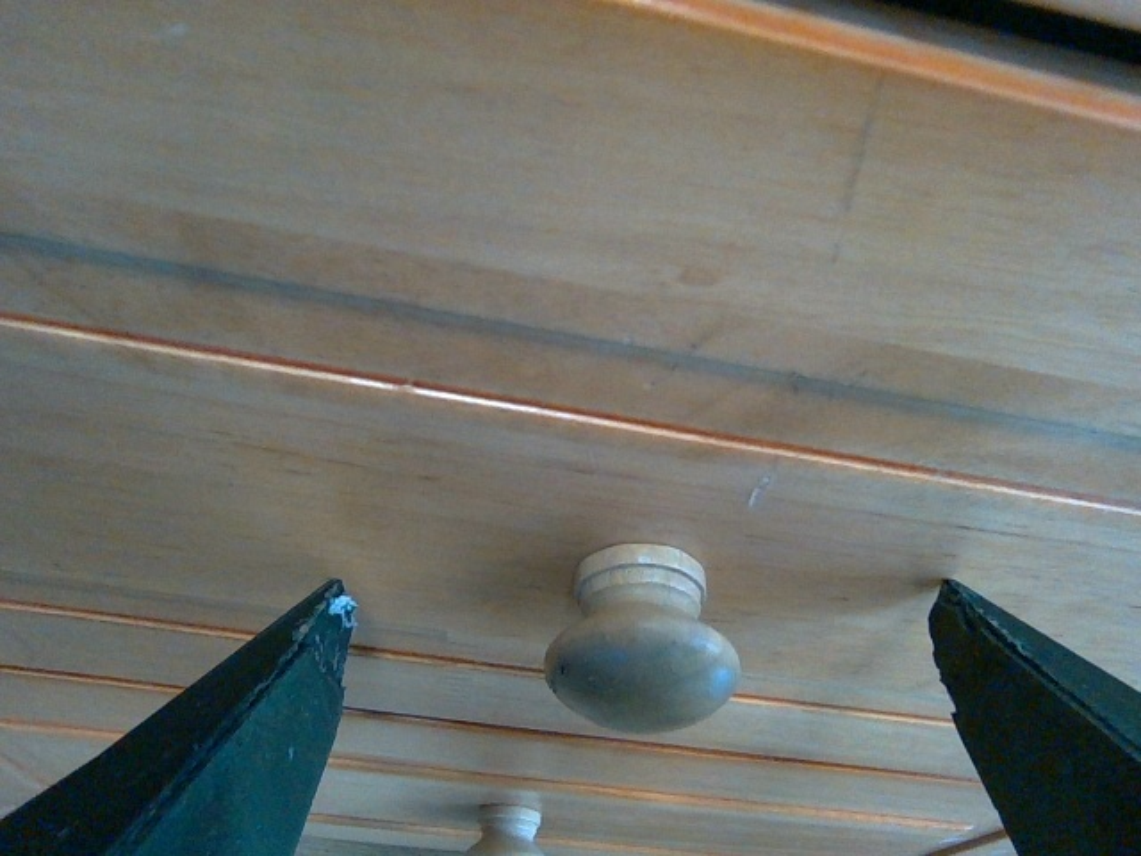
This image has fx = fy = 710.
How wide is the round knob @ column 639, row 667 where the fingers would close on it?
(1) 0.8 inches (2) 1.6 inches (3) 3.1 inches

1

